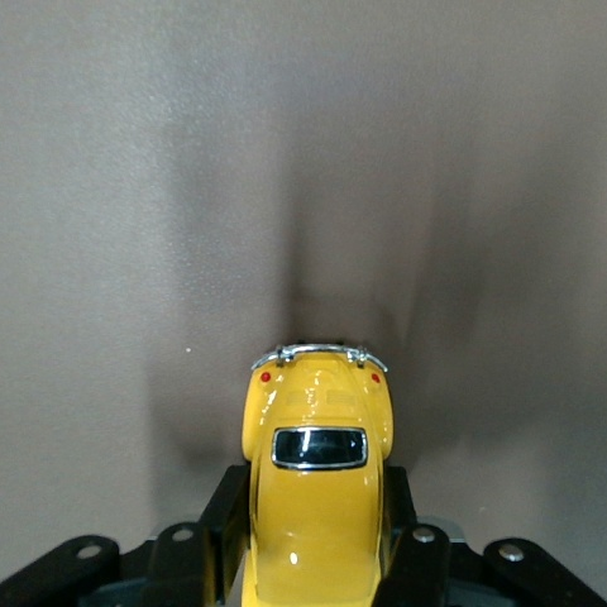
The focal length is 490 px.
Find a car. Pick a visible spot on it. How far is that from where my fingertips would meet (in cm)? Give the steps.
Where the fingertips would meet: at (315, 494), depth ≈ 16.4 cm
Car: at (319, 411), depth ≈ 14.0 cm
Ahead = object depth - fingertip depth = 14.0 - 16.4 = -2.4 cm
Right of the fingertips ≈ 0.3 cm
Down from the fingertips ≈ -3.3 cm
Total distance = sqrt(ahead^2 + right^2 + down^2) = sqrt((-2.4)^2 + 0.3^2 + (-3.3)^2) = 4.1 cm
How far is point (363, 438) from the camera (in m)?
0.14
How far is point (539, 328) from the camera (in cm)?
16.2
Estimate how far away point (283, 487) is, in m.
0.13
